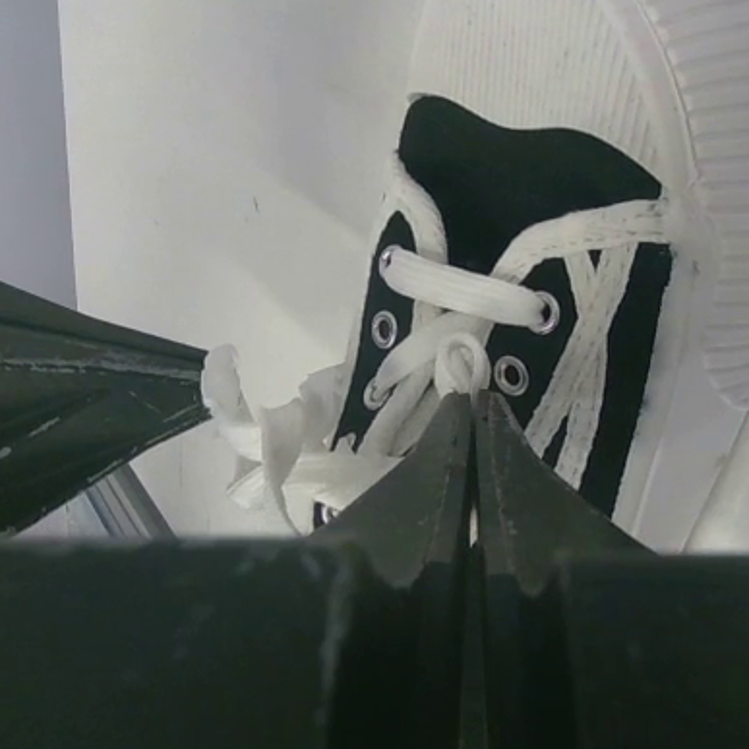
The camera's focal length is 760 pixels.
Would turning the camera left swing it away from or toward the shoe?
A) away from
B) toward
A
Suppose the black tongue gets bumped rightward in the photo. Does that move it toward the centre?
A) yes
B) no
B
On which side should I place a label so it stays clear of the black tongue, right or left?
A) left
B) right
A
